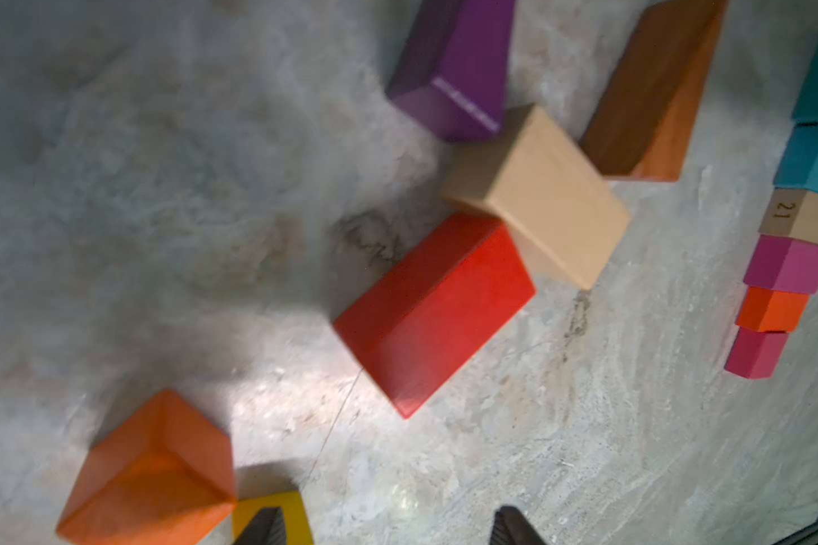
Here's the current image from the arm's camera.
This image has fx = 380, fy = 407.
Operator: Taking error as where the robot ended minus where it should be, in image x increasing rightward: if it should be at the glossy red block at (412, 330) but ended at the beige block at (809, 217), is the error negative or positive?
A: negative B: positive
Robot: B
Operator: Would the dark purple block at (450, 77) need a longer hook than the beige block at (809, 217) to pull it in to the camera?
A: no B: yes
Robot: A
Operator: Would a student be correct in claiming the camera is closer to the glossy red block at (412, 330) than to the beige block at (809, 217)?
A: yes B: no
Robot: A
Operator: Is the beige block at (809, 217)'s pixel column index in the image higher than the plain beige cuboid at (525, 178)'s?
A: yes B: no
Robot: A
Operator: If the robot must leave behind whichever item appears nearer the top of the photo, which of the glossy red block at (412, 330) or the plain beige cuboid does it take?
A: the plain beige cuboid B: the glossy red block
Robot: B
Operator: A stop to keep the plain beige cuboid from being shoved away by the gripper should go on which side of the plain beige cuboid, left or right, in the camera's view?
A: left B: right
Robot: B
